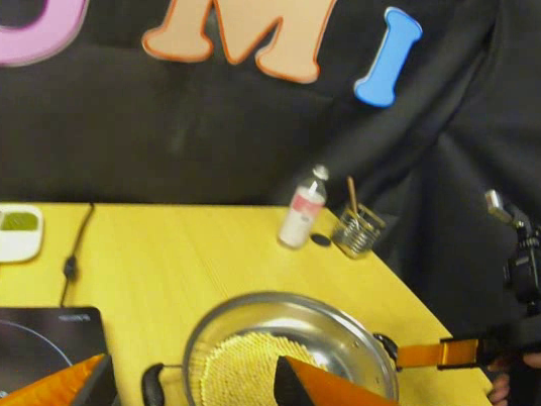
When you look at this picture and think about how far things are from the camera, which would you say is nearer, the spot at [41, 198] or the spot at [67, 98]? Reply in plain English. Between the spot at [41, 198] and the spot at [67, 98], the one closer to the camera is the spot at [67, 98].
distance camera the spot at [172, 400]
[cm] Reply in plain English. The distance from the camera to the spot at [172, 400] is 26.7 cm.
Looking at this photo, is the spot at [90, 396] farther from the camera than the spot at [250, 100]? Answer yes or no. No.
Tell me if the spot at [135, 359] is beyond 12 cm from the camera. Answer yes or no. Yes.
